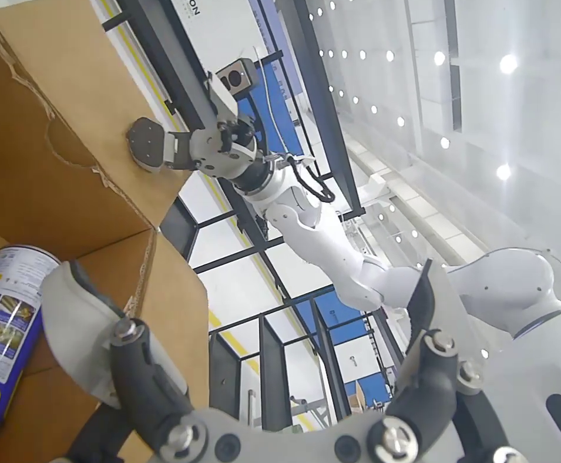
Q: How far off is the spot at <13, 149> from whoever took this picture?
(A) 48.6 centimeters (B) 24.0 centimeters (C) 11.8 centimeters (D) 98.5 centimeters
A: B
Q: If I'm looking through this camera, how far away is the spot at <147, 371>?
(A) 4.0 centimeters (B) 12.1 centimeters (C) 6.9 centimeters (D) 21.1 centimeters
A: C
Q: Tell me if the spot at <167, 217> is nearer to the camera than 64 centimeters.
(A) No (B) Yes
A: A
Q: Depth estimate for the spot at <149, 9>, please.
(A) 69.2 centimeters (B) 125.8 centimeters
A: A
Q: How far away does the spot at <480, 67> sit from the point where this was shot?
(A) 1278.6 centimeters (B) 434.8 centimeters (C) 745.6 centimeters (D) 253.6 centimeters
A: B
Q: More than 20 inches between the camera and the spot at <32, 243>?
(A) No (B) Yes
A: A
